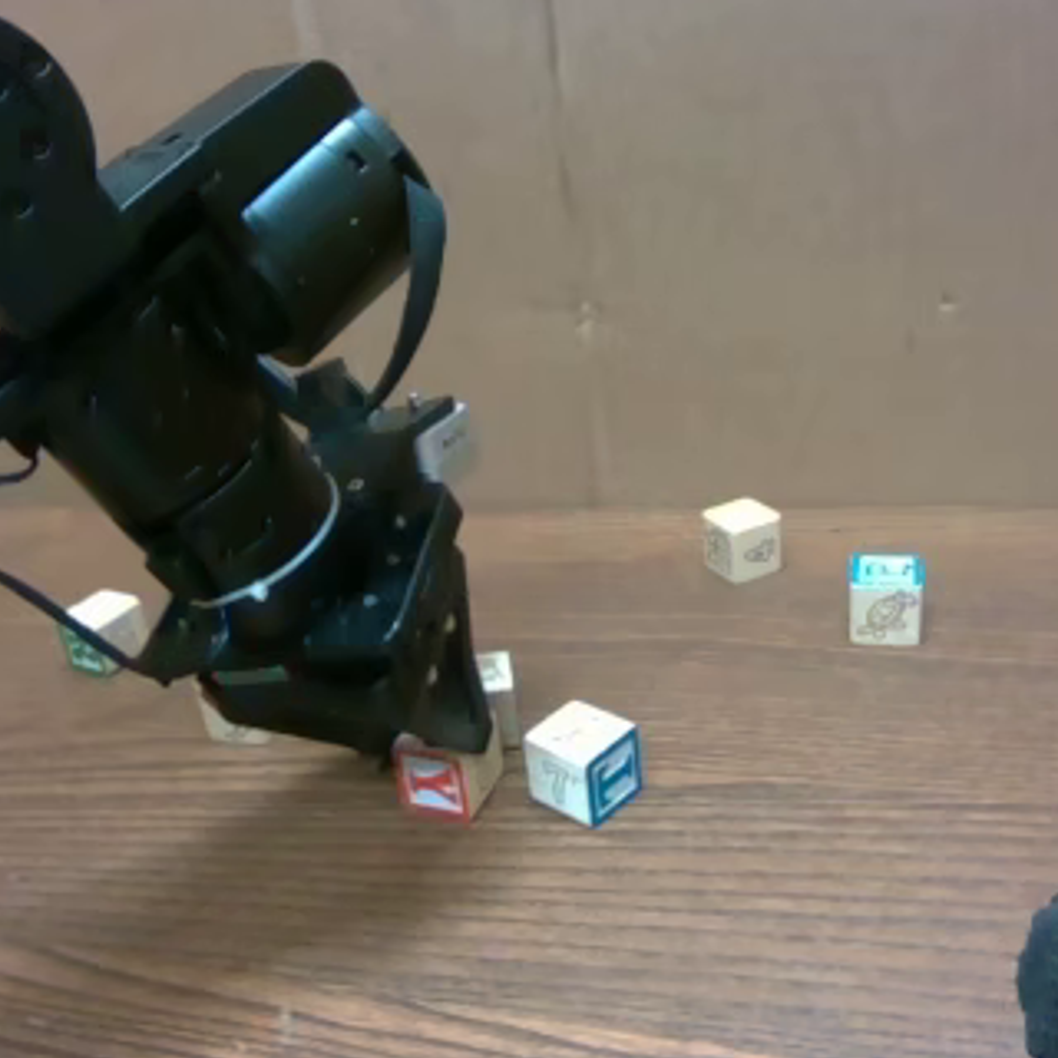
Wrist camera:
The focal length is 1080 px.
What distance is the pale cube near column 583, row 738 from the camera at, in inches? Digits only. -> 15.4
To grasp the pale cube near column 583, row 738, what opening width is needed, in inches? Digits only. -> 1.8
